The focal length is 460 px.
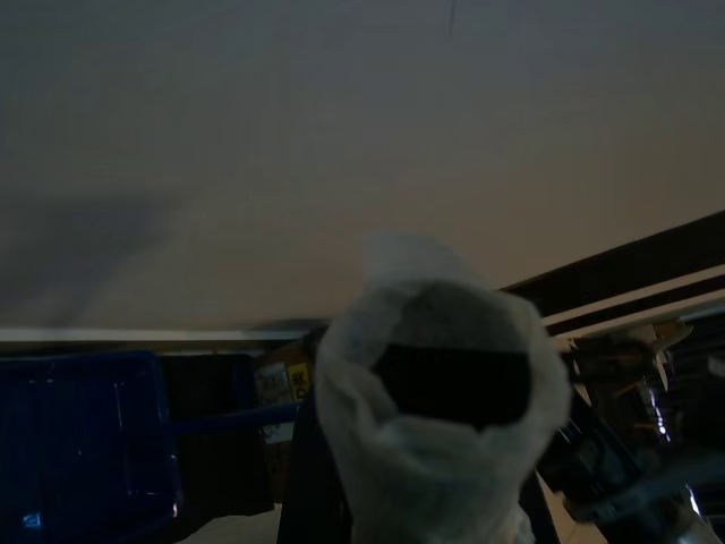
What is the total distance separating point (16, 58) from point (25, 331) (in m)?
0.427

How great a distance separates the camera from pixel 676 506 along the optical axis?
0.266 m

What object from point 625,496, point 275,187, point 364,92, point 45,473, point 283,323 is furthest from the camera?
point 283,323

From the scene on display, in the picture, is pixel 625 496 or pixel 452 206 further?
pixel 452 206

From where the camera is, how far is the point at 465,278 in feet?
0.243

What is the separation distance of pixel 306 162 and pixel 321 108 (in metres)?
0.061

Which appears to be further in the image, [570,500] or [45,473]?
[45,473]

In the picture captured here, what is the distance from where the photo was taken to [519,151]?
43.9 cm

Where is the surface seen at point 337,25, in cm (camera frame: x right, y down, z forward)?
(-1.7, -14.0, 26.2)

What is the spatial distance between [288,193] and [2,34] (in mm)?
219

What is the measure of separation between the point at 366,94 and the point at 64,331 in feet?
1.653

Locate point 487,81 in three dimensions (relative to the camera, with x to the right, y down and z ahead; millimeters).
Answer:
(88, -139, 337)

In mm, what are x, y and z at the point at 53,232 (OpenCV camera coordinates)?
(-256, -31, 371)

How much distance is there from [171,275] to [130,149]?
21.6cm

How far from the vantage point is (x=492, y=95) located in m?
0.355

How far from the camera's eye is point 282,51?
0.885ft

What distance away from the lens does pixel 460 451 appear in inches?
2.46

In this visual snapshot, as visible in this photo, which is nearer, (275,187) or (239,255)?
(275,187)

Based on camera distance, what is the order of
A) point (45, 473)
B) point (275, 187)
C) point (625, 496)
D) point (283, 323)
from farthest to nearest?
point (283, 323) → point (45, 473) → point (275, 187) → point (625, 496)

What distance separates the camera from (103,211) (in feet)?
1.187

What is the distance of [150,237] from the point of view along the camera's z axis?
0.415 metres

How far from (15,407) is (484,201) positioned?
2.102 feet

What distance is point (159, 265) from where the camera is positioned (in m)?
0.469
